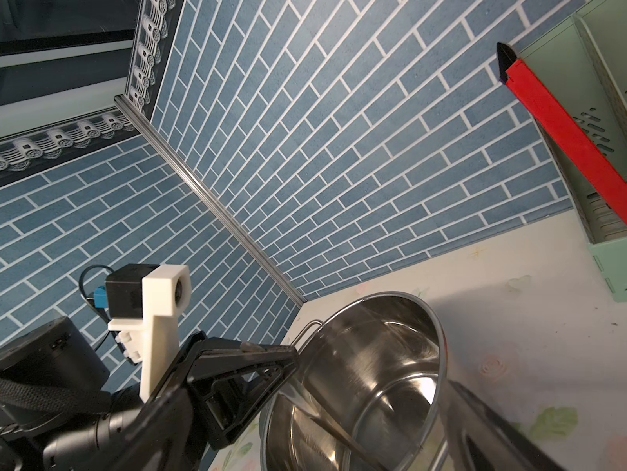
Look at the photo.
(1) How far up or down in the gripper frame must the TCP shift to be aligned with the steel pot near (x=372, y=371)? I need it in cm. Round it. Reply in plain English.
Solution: The TCP, moving up or down in the end effector's frame to center on the steel pot near (x=372, y=371), needs to go 30 centimeters down.
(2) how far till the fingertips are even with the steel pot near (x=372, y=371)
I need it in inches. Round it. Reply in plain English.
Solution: The approach-axis offset between the TCP and the steel pot near (x=372, y=371) is 10 inches.
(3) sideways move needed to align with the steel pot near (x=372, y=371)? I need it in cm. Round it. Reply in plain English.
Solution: Measured sideways from the fingers, the position of the steel pot near (x=372, y=371) is 11 centimeters right.
